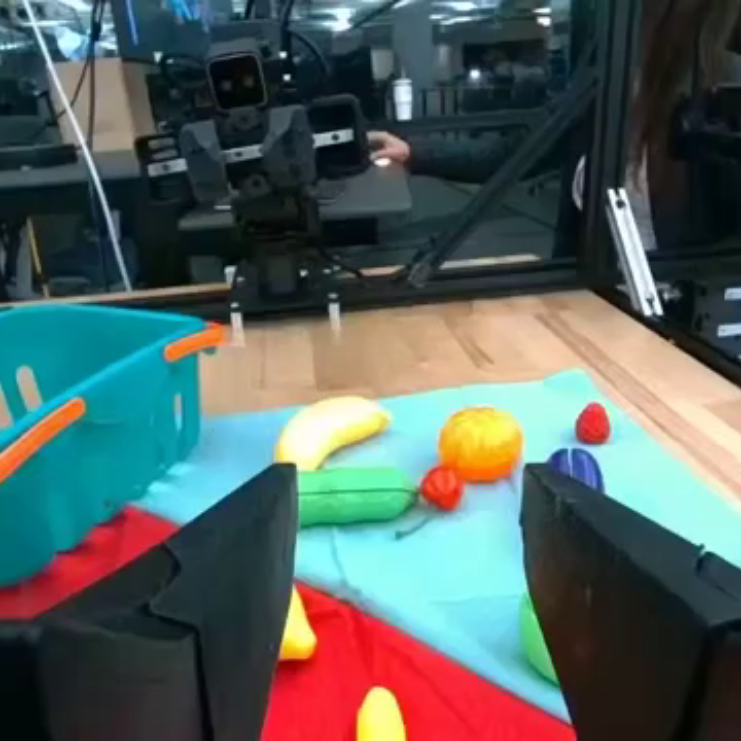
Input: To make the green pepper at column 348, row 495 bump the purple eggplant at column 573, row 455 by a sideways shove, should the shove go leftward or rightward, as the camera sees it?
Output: rightward
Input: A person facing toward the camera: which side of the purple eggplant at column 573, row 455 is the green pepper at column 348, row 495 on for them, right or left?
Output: right
